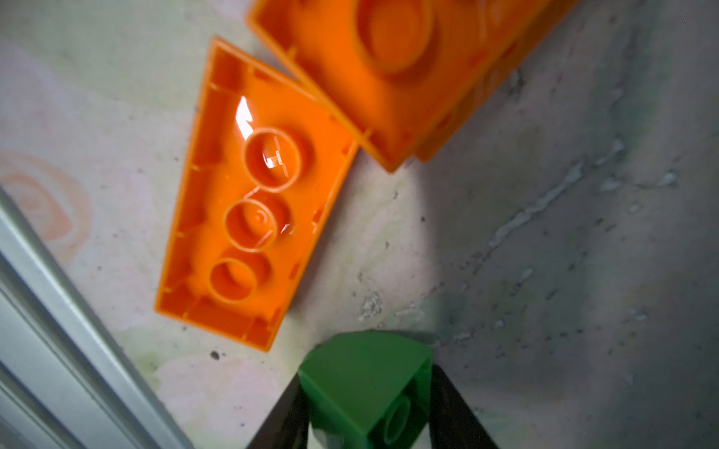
Query: Could you estimate how far the spot at (x=390, y=257) is from the camera in centimeters? Digits only.
Result: 7.9
Query: What's the distance from my viewpoint to the spot at (x=592, y=336) in centimeters? Digits only.
Result: 9.2
Query: Guess how far the spot at (x=106, y=201) is from the lens. In centimeters, please. Digits only.
Result: 7.1
Query: Distance of the spot at (x=577, y=429) from the lens in centimeters? Digits only.
Result: 11.1
